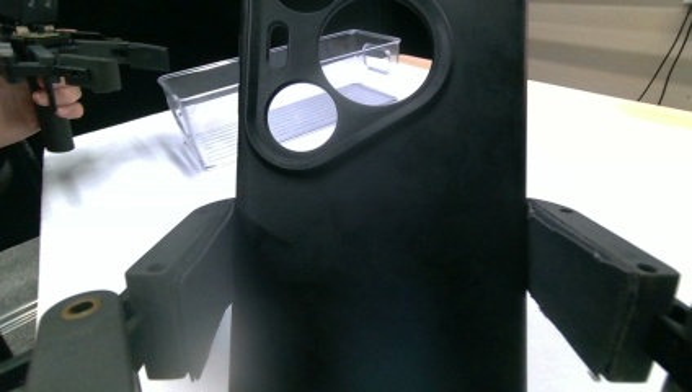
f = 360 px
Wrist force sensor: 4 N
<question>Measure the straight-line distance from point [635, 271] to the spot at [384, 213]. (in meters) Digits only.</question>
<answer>0.047</answer>
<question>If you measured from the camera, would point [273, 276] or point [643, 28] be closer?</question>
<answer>point [273, 276]</answer>
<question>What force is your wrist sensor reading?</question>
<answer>My wrist force sensor reads 4 N.</answer>
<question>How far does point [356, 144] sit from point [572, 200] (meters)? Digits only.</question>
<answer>0.243</answer>
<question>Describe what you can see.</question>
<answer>A black phone case with camera cutouts stands upright between two dark gripper jaws, with a clear plastic bin on a white table behind it and a hand holding a dark device at the left.</answer>
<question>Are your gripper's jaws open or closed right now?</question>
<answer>The jaws are open, spread to either side of a black object.</answer>
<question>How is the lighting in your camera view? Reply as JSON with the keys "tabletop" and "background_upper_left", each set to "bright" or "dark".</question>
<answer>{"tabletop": "bright", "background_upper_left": "dark"}</answer>
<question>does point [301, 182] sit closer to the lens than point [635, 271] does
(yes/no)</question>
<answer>no</answer>
